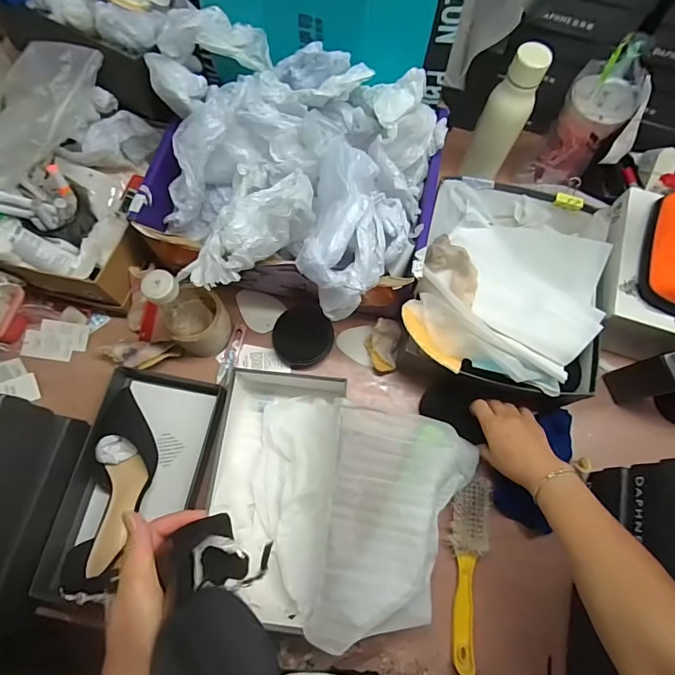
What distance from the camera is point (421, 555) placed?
47.2cm

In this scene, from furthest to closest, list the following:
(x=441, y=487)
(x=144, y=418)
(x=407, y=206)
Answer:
(x=144, y=418) > (x=407, y=206) > (x=441, y=487)

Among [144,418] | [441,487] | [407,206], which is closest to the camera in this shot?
[441,487]

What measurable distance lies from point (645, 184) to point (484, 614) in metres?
0.705

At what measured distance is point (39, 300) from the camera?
2.180 feet

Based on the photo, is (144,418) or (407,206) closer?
(407,206)

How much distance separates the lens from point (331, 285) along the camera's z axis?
480mm

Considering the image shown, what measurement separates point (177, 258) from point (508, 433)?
0.539m

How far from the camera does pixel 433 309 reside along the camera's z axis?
21.91 inches

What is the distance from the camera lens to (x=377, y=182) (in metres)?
0.577

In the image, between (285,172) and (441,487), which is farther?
(285,172)

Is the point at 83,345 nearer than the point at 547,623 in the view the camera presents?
No

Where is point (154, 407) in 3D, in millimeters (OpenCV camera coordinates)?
(-274, 105, 627)

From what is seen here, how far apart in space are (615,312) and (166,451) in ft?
2.155

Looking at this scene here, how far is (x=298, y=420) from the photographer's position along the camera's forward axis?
60.1cm

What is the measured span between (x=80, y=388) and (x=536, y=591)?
69.7 centimetres

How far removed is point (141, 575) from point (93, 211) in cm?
58.5

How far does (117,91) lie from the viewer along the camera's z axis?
639 millimetres

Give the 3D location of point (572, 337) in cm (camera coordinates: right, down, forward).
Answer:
(31.0, 0.0, 55.1)

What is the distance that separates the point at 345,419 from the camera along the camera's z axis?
533mm

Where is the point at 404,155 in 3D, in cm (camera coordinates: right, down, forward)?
(9.2, -24.9, 57.1)

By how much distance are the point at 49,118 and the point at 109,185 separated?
127mm

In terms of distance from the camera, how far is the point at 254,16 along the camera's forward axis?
1.868ft
